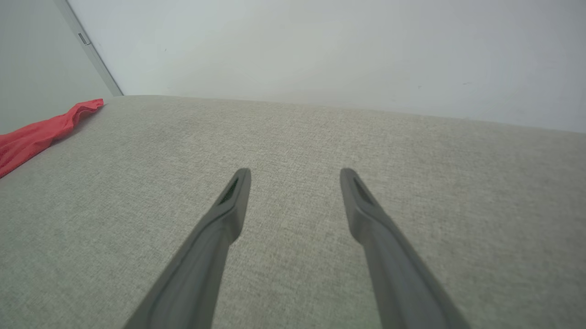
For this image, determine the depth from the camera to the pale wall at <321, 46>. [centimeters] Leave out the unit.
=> 43
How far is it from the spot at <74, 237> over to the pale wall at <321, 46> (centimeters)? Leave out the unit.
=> 44
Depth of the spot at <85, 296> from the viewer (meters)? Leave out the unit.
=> 0.13
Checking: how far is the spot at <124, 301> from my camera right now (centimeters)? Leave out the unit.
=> 12
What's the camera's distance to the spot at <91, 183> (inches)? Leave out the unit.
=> 8
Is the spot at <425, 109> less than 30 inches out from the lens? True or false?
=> True.
